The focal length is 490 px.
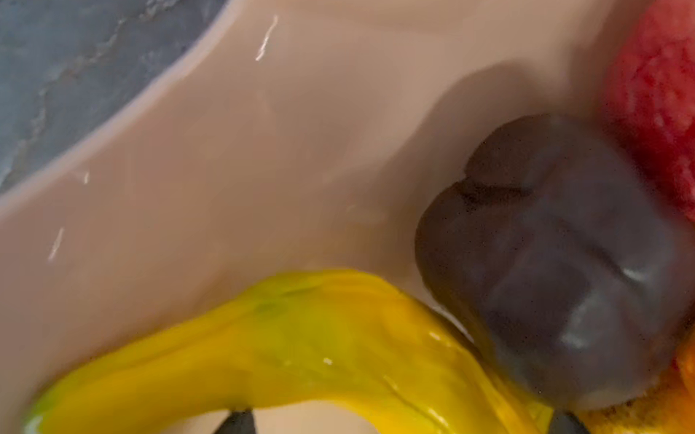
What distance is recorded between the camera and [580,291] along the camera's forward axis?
9.2 cm

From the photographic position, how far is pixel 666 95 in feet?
0.297

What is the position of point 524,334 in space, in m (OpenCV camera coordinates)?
(0.035, 0.021, 0.096)

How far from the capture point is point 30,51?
0.380 feet

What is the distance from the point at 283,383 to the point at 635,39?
96mm

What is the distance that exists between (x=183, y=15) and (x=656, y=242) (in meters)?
0.116

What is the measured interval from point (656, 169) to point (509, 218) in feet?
0.111

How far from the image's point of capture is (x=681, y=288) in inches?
3.73

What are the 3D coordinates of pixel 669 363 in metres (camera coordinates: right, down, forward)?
(0.072, 0.030, 0.105)

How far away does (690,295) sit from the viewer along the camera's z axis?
9.6 cm

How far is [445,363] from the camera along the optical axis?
101mm

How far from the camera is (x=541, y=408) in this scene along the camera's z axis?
0.106 metres

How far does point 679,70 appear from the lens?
0.088 meters

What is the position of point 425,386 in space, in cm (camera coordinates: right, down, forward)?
(1.6, 3.0, 9.9)

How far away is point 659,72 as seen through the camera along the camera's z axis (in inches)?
3.58

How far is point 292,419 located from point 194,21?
0.100 meters
